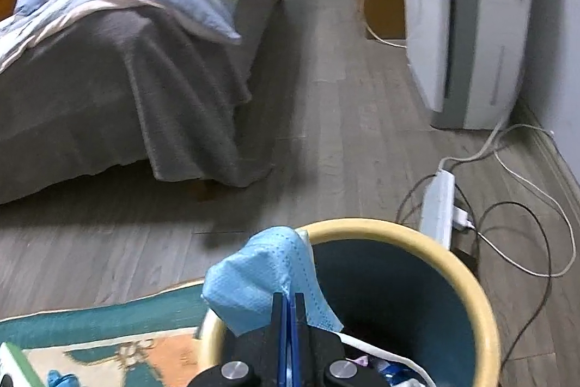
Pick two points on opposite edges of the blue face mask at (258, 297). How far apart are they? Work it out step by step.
Physical size ≈ 4.3 cm
Edge pixels: (218, 315), (315, 274)
Size in the image = √((315 − 218)² + (315 − 274)²) = 105 px
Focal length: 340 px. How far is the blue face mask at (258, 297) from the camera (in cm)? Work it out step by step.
Depth = focal length × physical size / size in the image = 340 × 4.3 / 105 = 13.9 cm
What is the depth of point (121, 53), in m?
0.475
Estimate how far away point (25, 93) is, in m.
0.569
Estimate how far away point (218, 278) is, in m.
0.128
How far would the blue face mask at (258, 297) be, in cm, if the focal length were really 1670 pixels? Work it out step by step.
Depth = focal length × physical size / size in the image = 1670 × 4.3 / 105 = 68.4 cm
